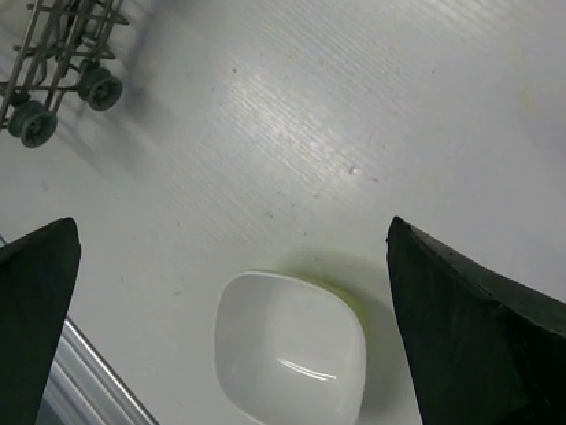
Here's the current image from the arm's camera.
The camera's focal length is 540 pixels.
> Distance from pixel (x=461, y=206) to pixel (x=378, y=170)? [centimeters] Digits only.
5.2
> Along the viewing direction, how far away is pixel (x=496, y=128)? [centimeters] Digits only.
30.4
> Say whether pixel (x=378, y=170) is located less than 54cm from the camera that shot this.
yes
